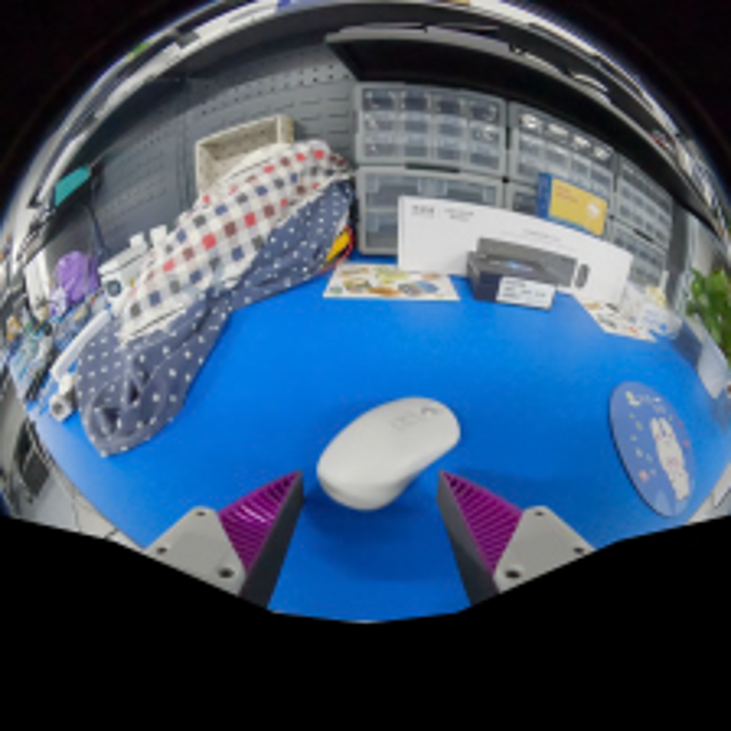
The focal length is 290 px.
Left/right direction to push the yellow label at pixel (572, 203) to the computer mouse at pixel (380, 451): left.
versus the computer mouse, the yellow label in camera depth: farther
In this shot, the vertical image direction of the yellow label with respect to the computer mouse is up.
